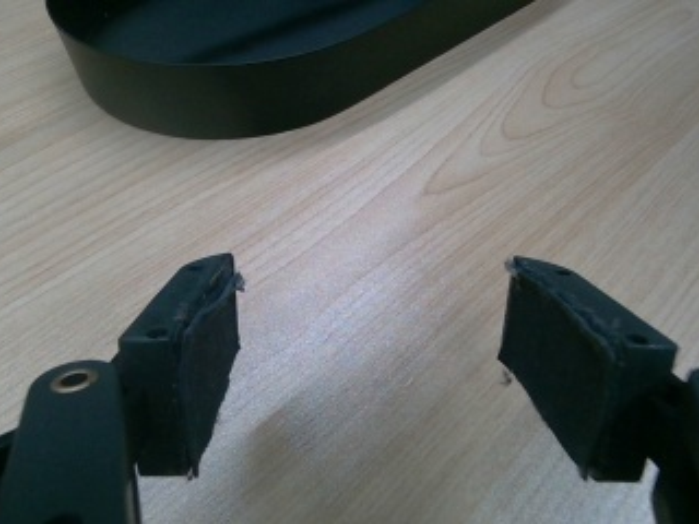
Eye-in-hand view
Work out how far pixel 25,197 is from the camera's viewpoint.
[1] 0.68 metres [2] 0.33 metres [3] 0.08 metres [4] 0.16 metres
[4]
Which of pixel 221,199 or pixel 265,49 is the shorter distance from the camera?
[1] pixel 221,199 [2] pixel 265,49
[1]
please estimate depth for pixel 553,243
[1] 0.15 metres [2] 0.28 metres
[1]
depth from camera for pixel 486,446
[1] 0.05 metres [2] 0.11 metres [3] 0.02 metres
[2]
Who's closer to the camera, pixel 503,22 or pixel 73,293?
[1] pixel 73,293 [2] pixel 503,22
[1]
